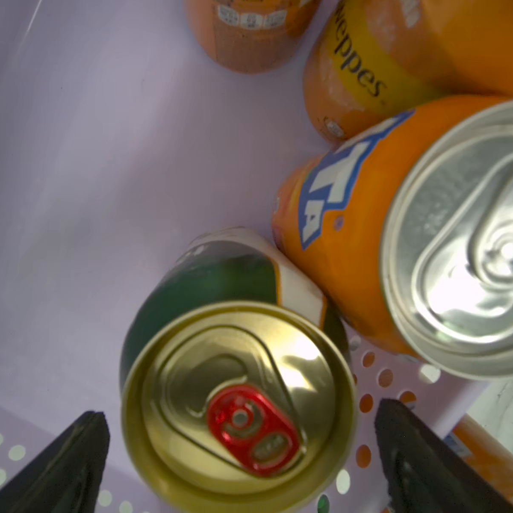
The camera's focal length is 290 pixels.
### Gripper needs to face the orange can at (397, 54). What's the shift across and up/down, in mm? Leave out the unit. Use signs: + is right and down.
[+52, -100]

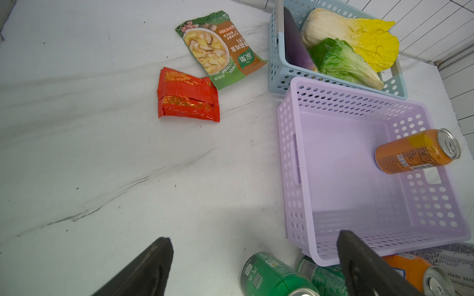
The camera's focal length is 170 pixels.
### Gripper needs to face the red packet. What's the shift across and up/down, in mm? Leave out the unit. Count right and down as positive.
[-90, -41]

